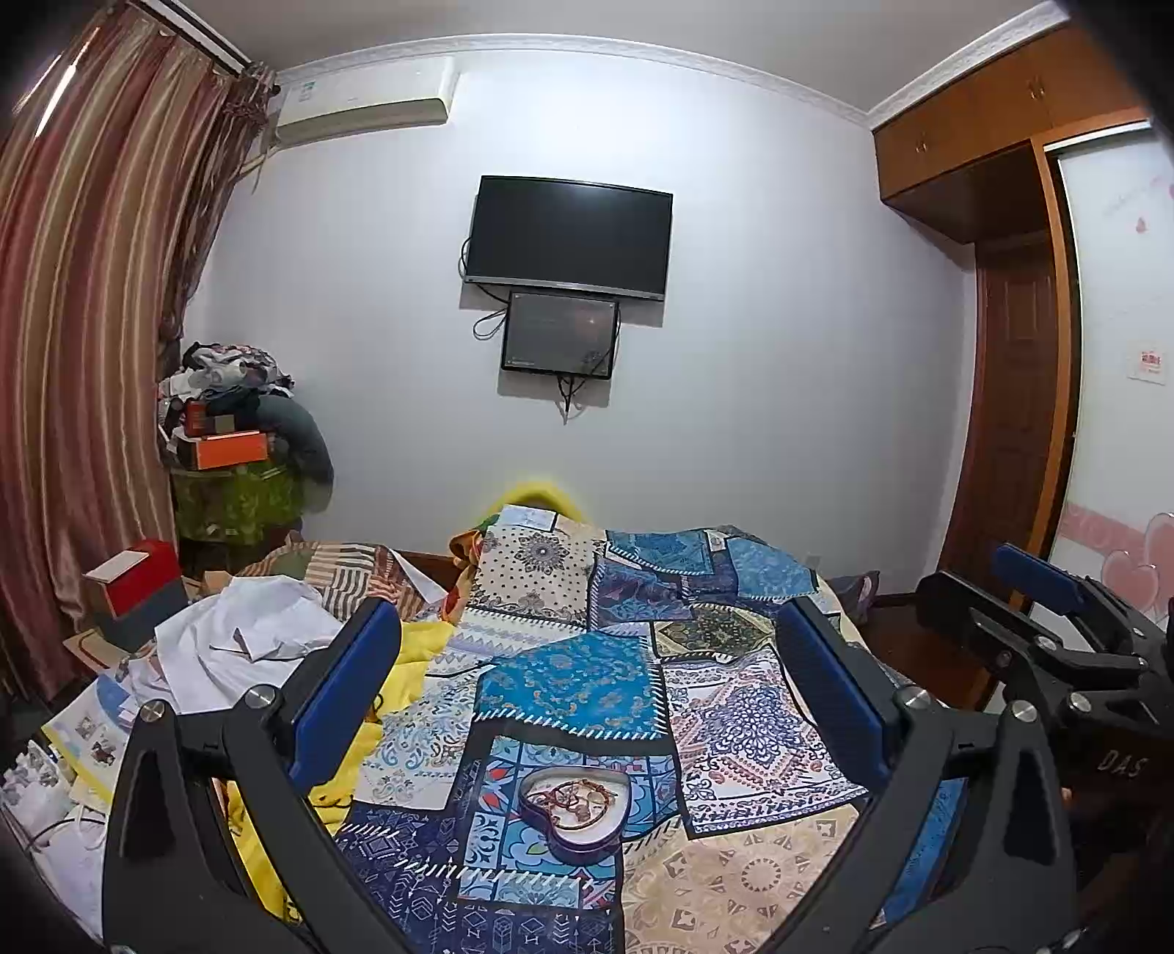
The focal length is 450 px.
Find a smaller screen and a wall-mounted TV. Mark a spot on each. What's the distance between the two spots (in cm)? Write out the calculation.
Smaller screen: pixel (560, 333), depth ≈ 154.4 cm
Wall-mounted TV: pixel (570, 235), depth ≈ 148.3 cm
Offset in the image plane ≈ 37.4 cm
Depth offset = 154.4 - 148.3 = 6.1 cm
Straight-line distance = √(offset in the image plane² + depth offset²) = √(37.4² + 6.1²) = 37.9 cm
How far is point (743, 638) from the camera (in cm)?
69.3
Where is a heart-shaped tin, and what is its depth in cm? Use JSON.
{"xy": [577, 814], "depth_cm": 29.7}
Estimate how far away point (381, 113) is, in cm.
128.5
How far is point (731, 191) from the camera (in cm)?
152.8
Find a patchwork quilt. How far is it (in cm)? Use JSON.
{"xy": [747, 732], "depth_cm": 39.1}
